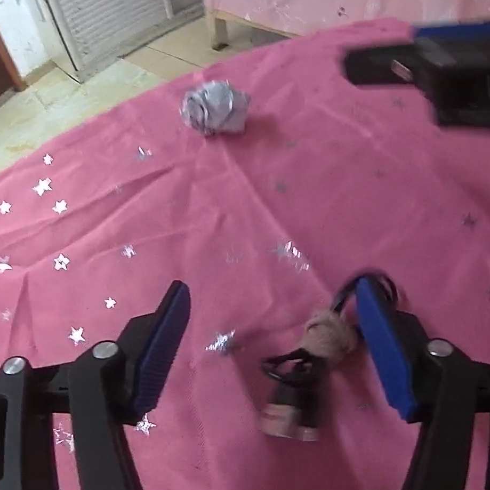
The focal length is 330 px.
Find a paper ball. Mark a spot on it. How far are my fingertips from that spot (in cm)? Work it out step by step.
Where the fingertips would meet: at (271, 289), depth ≈ 13.1 cm
Paper ball: at (216, 107), depth ≈ 18.3 cm
Ahead = object depth − fingertip depth = 18.3 − 13.1 = 5.2 cm
Right of the fingertips ≈ -3.2 cm
Down from the fingertips ≈ -9.1 cm
Distance = √(ahead² + right² + down²) = √(5.2² + (-3.2)² + (-9.1)²) = 11.0 cm
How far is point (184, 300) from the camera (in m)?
0.108
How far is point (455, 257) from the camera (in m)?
0.144
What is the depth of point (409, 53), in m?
0.108
